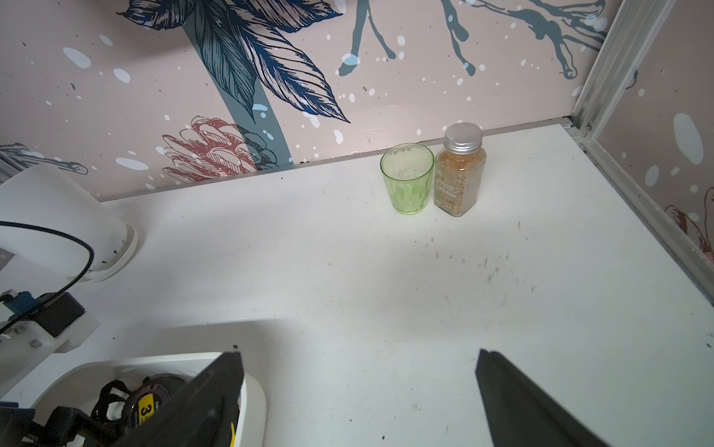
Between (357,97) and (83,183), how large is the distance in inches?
27.44

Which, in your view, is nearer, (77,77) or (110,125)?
(77,77)

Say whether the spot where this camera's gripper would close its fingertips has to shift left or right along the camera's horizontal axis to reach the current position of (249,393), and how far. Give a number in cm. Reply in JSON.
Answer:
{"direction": "left", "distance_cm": 10.2}

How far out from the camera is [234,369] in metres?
0.093

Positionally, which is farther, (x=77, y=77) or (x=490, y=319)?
(x=77, y=77)

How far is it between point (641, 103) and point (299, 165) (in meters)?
0.588

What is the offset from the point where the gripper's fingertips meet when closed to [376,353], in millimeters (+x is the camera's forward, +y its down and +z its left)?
(188, 89, -20)

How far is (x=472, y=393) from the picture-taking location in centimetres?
24.7

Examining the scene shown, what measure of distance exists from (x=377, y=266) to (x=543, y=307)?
194 millimetres

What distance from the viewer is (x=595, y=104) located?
0.433m

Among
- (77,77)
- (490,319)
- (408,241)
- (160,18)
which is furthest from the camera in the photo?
(77,77)

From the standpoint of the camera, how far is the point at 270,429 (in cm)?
26.1

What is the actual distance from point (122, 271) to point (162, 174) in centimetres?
24.3

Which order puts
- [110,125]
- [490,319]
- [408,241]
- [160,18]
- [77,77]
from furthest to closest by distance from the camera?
[110,125]
[77,77]
[160,18]
[408,241]
[490,319]

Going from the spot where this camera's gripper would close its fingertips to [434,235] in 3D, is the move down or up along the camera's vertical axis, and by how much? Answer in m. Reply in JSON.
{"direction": "up", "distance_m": 0.031}

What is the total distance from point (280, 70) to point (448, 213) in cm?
37.1

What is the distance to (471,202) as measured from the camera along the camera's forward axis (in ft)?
1.189

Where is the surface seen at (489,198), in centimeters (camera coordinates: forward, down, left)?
(37.8, -3.1, -19.9)

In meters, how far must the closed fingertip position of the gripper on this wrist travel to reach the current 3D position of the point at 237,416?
0.198

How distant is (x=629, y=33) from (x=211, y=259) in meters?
0.716

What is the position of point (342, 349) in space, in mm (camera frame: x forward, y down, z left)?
(293, 141, 18)

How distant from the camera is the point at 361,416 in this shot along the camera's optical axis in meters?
0.252

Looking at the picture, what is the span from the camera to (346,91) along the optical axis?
1.540 ft

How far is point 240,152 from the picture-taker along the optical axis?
551 millimetres

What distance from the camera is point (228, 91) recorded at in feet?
1.535

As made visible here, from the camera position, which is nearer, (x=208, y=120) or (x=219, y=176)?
(x=208, y=120)

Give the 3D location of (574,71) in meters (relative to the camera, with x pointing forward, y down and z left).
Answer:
(0.441, -0.245, -0.382)
